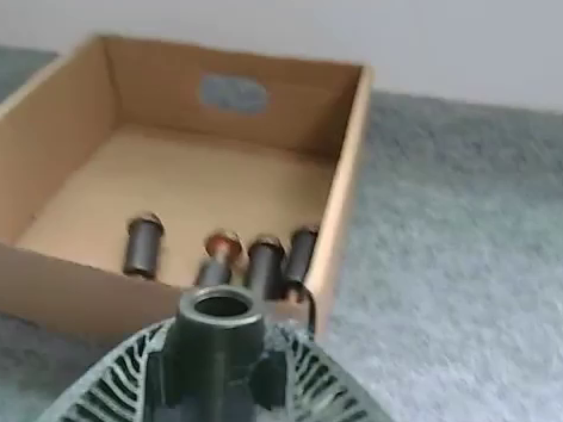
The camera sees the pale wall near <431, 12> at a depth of 15.4 inches.
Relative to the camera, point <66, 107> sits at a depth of 12.5 inches.
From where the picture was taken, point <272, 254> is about 10.6 inches away.
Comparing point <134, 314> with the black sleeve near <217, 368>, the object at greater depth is point <134, 314>.
